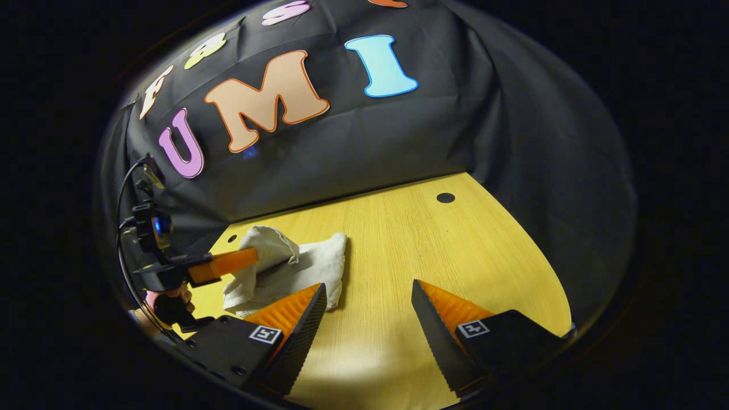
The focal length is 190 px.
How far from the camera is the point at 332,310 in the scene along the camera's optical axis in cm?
30.0

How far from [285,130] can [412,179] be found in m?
0.455

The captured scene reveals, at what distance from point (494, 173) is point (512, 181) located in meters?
0.100

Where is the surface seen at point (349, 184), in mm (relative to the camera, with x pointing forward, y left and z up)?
(601, 54, 97)

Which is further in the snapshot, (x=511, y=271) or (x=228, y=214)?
(x=228, y=214)

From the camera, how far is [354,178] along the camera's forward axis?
0.589 meters

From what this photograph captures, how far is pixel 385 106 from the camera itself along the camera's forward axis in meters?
0.449

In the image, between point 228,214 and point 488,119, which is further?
point 228,214

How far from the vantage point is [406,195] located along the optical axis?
0.565m

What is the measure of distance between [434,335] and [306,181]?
59.4cm

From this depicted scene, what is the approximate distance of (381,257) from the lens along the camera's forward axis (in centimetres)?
38.8

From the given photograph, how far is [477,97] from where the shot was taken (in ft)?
1.330

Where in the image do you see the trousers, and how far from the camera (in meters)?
(296, 267), 0.391 meters

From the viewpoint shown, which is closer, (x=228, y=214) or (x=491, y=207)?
(x=491, y=207)

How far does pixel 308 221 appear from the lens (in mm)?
583

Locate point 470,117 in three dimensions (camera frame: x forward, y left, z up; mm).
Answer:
(453, -344, 346)

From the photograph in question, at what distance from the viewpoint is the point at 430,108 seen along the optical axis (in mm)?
445

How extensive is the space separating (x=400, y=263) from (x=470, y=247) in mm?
157
